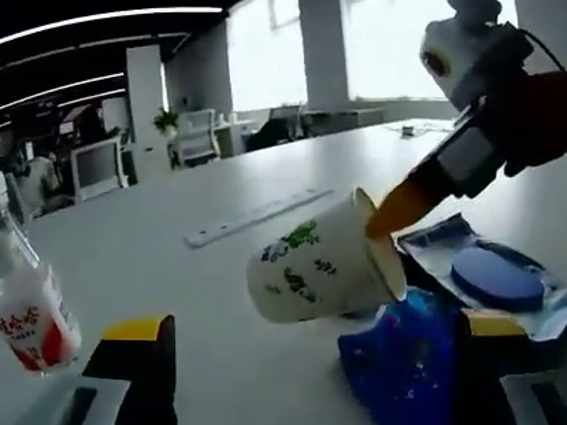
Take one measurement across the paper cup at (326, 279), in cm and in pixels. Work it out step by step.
Real span ≈ 5.7 cm
Edge pixels: (300, 225), (342, 312)
Span in pixels = √((342 - 300)² + (312 - 225)²) = 97 px
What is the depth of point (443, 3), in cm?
183.9
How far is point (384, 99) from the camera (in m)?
2.541
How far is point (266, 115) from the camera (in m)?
3.789
